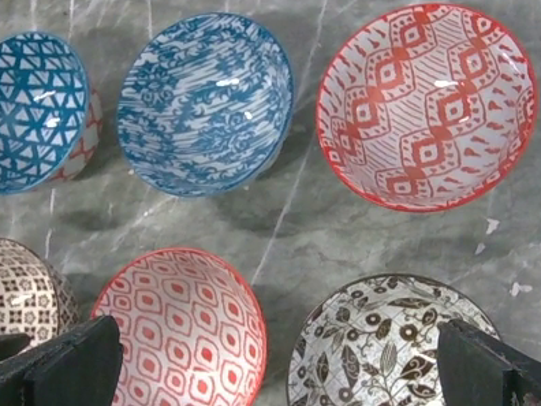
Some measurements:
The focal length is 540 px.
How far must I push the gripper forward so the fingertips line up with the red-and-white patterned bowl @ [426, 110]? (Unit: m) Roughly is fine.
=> 0.21 meters
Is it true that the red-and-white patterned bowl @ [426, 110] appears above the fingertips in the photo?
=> yes
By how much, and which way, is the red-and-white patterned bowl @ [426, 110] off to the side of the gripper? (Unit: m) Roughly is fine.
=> right by 0.08 meters
